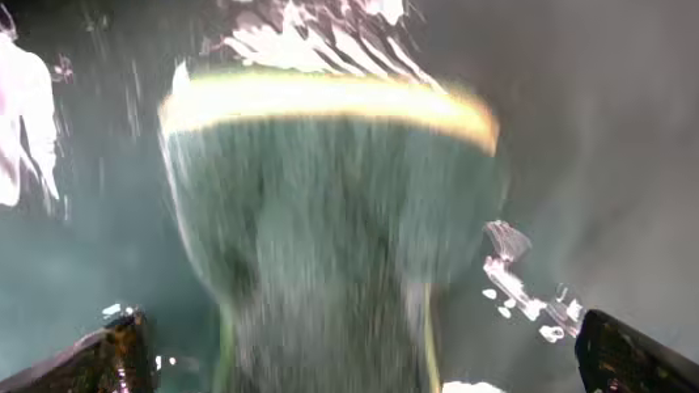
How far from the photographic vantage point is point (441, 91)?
0.285 feet

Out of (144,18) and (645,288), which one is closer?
(144,18)

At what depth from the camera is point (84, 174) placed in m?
0.085

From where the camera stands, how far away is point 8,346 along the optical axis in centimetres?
9.4

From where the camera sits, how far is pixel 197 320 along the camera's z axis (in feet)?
0.318

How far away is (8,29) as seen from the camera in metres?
0.076

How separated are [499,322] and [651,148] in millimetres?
55

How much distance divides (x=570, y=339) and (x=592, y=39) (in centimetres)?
7.5

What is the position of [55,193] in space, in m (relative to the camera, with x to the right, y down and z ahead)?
(-0.058, -0.001, 0.085)

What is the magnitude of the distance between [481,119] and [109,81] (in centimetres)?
7.4

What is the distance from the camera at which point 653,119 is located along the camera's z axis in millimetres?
93

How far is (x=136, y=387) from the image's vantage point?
0.092m

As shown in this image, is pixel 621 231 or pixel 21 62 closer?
pixel 21 62

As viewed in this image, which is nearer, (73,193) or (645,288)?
(73,193)

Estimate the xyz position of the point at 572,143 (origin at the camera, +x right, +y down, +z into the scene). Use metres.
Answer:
(0.050, -0.012, 0.093)

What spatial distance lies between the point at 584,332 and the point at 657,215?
0.036 meters

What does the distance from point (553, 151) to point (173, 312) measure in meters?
0.092

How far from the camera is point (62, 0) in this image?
0.076 metres

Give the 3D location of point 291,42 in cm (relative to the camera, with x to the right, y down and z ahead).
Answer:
(-1.1, -3.0, 8.1)

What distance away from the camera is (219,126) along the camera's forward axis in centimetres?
7.7

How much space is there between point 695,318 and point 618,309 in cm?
2.5
